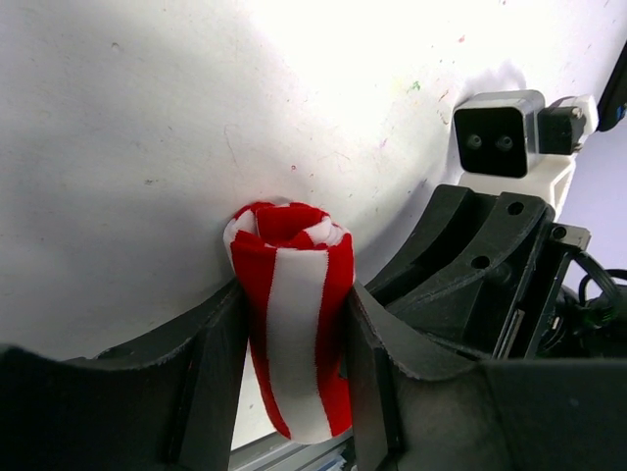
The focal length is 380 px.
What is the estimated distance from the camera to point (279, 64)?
120 millimetres

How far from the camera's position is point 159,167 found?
107 mm

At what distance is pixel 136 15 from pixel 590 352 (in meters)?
0.265

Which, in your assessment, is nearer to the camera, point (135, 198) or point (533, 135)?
point (135, 198)

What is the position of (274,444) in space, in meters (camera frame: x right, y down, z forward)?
(-0.024, 0.135, 0.250)

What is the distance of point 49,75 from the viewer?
0.080 metres

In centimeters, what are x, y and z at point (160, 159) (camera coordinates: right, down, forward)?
(-4.2, -2.2, 10.7)

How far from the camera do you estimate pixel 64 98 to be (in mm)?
84

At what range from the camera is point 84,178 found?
95mm

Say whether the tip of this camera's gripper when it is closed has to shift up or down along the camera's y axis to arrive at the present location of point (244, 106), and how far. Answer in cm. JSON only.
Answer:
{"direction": "up", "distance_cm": 5.8}

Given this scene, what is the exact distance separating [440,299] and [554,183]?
3.70 inches

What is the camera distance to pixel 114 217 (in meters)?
0.104

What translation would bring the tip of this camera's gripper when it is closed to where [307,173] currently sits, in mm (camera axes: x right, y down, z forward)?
(4, -44, 5)

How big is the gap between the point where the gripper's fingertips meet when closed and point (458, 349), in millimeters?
82

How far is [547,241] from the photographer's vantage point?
0.183 m

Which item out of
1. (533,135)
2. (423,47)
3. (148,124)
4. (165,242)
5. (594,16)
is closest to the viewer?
(148,124)

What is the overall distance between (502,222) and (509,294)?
0.034 metres

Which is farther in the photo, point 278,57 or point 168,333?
point 278,57

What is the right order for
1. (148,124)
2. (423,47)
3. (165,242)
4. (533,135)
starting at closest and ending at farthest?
1. (148,124)
2. (165,242)
3. (423,47)
4. (533,135)

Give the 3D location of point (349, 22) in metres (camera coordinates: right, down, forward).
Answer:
(0.013, -0.075, 0.133)

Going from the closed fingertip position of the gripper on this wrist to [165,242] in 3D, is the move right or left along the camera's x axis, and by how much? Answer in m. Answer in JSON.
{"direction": "left", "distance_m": 0.040}

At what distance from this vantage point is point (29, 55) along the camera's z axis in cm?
7.6

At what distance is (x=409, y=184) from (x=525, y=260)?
7.6 centimetres

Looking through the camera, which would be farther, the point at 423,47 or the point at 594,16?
the point at 594,16

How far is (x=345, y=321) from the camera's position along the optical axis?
130mm

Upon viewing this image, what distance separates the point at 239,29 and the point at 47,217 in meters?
0.070

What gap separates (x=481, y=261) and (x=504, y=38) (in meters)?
0.142
